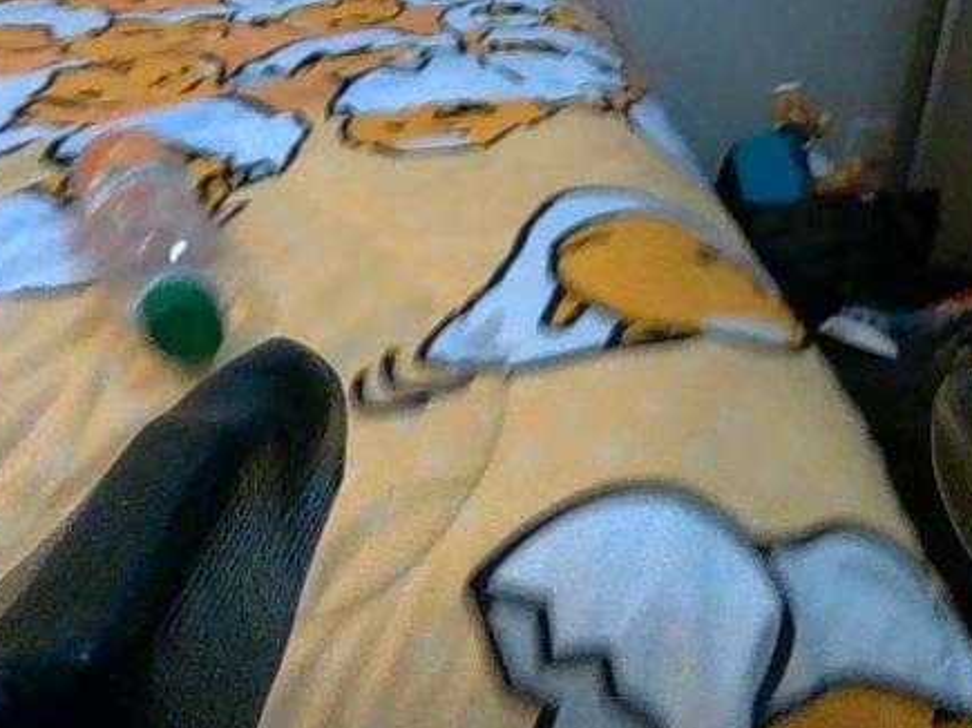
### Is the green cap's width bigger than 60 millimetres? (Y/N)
N

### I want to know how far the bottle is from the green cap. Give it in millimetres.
86 millimetres

